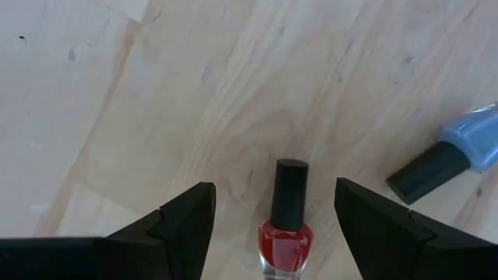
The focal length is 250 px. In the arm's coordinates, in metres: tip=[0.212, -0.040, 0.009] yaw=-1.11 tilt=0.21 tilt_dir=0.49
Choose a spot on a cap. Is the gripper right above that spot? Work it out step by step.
Cap: at (443, 162)
Spot straight below the gripper: (272, 179)
Gap right in the picture ≈ 0.077 m
Gap up in the picture ≈ 0.009 m
Picture right, in the arm's axes = (cos(yaw), sin(yaw)) = (cos(-1.11), sin(-1.11)) = (0.445, -0.896)
Picture up, in the arm's axes = (-sin(yaw), cos(yaw)) = (0.896, 0.445)
Move = gap right × picture right + gap up × picture up = 0.077 × (0.445, -0.896) + 0.009 × (0.896, 0.445) = (0.042, -0.065) m
Goal = tip + move = (0.212, -0.040) + (0.042, -0.065) = (0.254, -0.105) m
Distance to move = √(0.042² + (-0.065)²) = 0.077 m
Lined up (within 0.02 m)? 0.077 ≥ 0.02, so no
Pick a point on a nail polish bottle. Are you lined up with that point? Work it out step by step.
Nail polish bottle: at (285, 236)
Spot straight below the gripper: (272, 179)
Gap right in the picture ≈ 0.006 m
Gap up in the picture ≈ -0.028 m
Picture right, in the arm's axes = (cos(yaw), sin(yaw)) = (cos(-1.11), sin(-1.11)) = (0.445, -0.896)
Picture up, in the arm's axes = (-sin(yaw), cos(yaw)) = (0.896, 0.445)
Move = gap right × picture right + gap up × picture up = 0.006 × (0.445, -0.896) + (-0.028) × (0.896, 0.445) = (-0.022, -0.018) m
Goal = tip + move = (0.212, -0.040) + (-0.022, -0.018) = (0.190, -0.058) m
Distance to move = √((-0.022)² + (-0.018)²) = 0.028 m
Lined up (within 0.02 m)? 0.028 ≥ 0.02, so no
